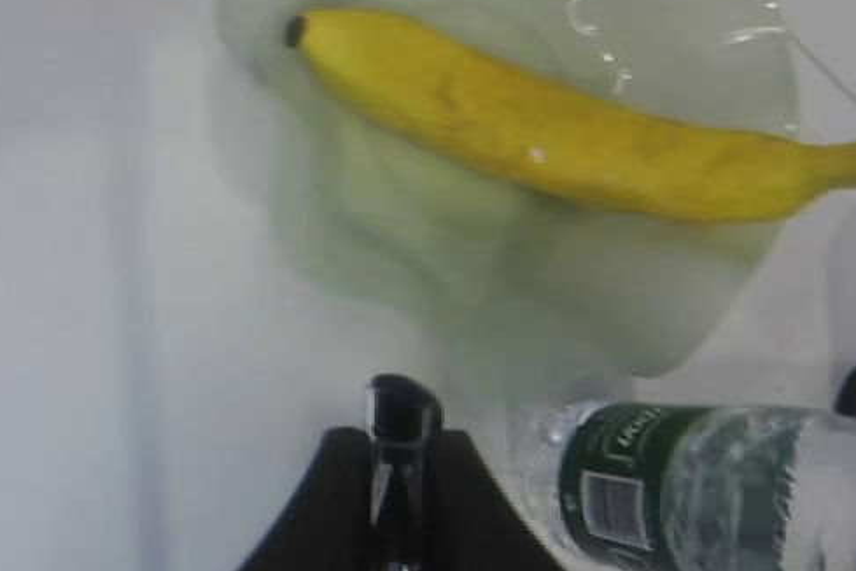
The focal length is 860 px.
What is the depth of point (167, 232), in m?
0.286
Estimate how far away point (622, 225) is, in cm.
33.4
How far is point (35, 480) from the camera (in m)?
0.263
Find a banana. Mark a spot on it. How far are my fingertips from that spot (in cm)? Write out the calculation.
Where the fingertips would meet: at (396, 494), depth ≈ 12.0 cm
Banana: at (517, 125), depth ≈ 30.1 cm
Ahead = object depth - fingertip depth = 30.1 - 12.0 = 18.1 cm
Right of the fingertips ≈ 4.6 cm
Down from the fingertips ≈ -8.2 cm
Total distance = √(ahead² + right² + down²) = √(18.1² + 4.6² + (-8.2)²) = 20.4 cm
